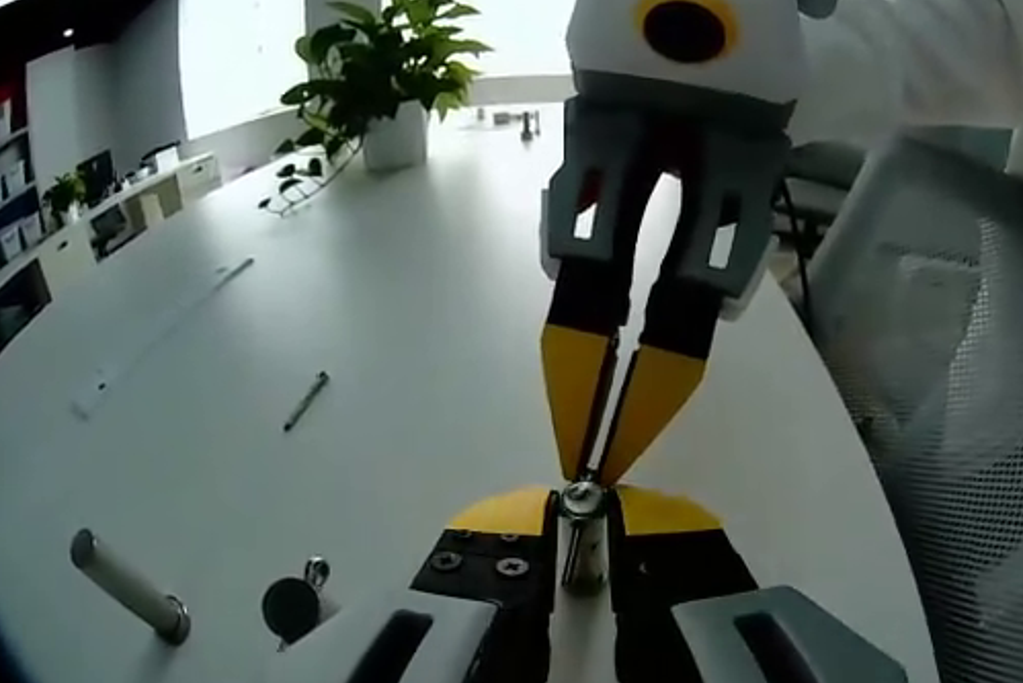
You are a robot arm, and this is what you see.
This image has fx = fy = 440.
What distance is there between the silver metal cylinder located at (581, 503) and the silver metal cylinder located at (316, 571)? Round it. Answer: 8 cm
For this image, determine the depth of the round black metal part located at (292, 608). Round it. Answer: 7 cm
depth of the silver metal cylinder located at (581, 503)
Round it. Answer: 12 cm
